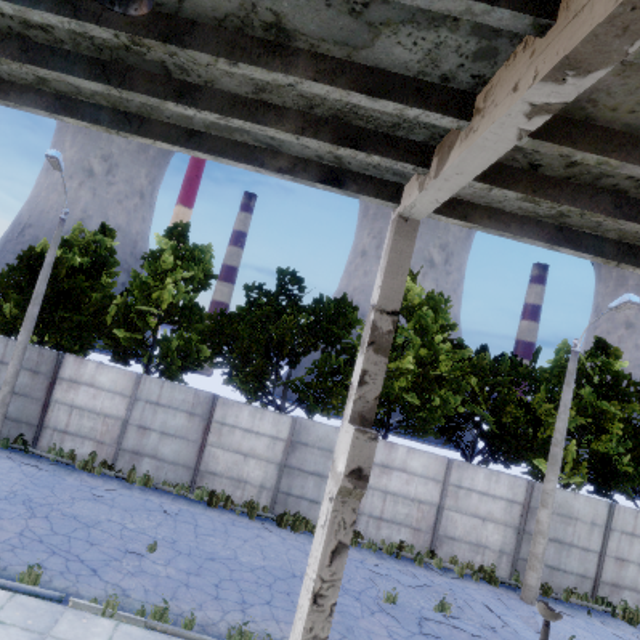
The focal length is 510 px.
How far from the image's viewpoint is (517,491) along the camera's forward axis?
20.6m

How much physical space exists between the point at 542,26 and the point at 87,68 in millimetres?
4466

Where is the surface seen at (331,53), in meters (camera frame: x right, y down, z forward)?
(0.08, -2.43, 4.61)

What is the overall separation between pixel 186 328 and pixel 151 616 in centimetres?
1447

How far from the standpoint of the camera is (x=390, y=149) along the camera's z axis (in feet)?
18.7

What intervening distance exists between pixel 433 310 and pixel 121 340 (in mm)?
14327

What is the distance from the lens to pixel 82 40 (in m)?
5.05

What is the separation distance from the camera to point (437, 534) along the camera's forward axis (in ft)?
65.6

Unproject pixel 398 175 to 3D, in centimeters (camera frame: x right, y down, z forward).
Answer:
(95, -184, 660)

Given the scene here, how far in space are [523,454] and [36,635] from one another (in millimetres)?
21135

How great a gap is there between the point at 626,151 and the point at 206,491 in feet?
55.8

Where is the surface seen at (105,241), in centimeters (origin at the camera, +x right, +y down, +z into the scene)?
(-1426, -522, 3202)

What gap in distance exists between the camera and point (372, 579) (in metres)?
15.7

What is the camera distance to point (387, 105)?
4.74m

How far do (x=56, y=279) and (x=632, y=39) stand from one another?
841 inches

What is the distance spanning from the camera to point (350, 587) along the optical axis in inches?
583

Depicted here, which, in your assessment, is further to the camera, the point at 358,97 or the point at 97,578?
the point at 97,578

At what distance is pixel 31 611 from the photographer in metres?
8.80

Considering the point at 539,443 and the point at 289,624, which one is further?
the point at 539,443

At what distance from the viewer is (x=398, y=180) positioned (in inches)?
265

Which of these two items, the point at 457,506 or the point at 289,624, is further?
the point at 457,506

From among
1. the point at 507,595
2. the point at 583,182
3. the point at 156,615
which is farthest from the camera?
the point at 507,595

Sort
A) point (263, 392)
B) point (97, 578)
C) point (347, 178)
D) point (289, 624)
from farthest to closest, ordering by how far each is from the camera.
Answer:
1. point (263, 392)
2. point (289, 624)
3. point (97, 578)
4. point (347, 178)
